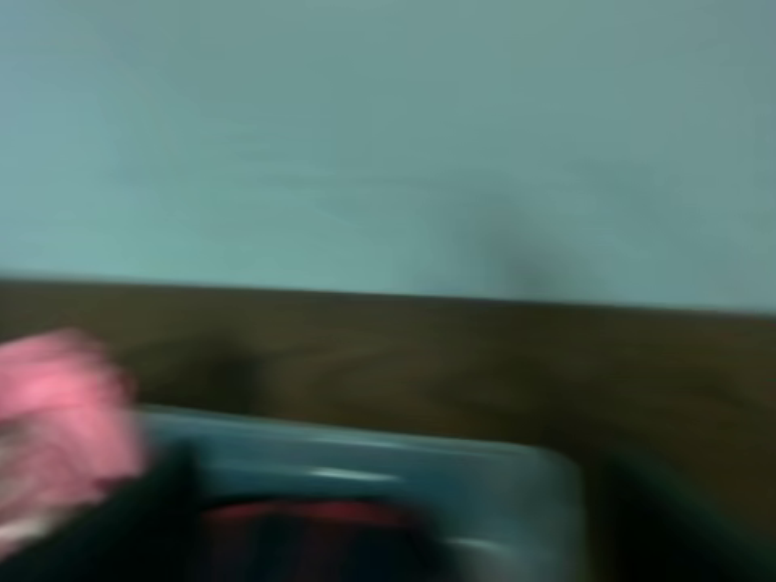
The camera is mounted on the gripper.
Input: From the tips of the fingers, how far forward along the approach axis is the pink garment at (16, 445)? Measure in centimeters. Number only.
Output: 14.2
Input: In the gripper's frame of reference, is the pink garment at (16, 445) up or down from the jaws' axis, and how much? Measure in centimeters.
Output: down 11.9
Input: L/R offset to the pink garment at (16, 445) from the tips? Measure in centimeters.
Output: left 20.5
